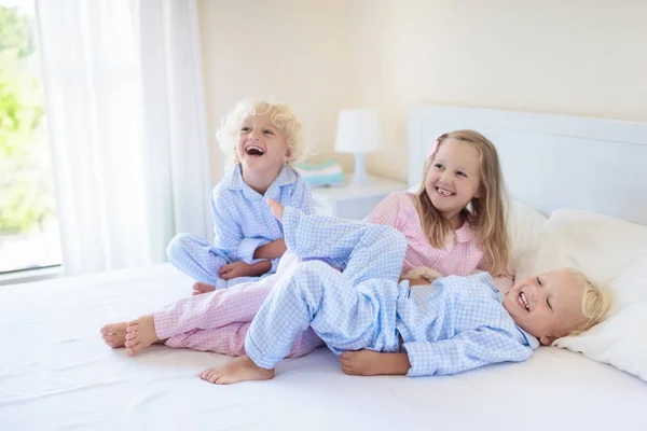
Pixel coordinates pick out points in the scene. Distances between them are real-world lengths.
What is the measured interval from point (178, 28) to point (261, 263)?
4.29 ft

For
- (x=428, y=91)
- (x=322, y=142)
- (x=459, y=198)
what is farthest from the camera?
(x=322, y=142)

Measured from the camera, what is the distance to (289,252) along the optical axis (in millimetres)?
2014

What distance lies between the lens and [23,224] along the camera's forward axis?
3.41m

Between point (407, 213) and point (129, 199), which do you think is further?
point (129, 199)

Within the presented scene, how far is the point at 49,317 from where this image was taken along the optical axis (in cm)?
202

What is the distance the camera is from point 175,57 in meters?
3.05

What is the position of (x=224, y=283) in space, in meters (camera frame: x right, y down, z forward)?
(-0.32, 0.22, 2.23)

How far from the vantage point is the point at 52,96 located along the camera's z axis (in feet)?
9.48

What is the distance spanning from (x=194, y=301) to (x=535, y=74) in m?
1.46

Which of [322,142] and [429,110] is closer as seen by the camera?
[429,110]

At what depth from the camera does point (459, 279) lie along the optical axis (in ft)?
5.84

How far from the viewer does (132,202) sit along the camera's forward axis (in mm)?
3135

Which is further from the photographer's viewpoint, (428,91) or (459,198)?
(428,91)

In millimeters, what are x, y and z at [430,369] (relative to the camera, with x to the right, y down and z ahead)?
(253, 363, 1612)

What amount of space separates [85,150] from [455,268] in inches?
69.0

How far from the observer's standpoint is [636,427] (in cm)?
139

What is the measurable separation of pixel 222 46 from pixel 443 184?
5.17 ft

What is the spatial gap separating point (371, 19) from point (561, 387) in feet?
7.48

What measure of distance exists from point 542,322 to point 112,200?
204cm

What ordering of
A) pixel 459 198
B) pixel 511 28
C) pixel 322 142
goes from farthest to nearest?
pixel 322 142, pixel 511 28, pixel 459 198

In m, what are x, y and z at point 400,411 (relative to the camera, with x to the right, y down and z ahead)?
(0.16, 0.41, 1.45)

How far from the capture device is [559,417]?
4.66ft
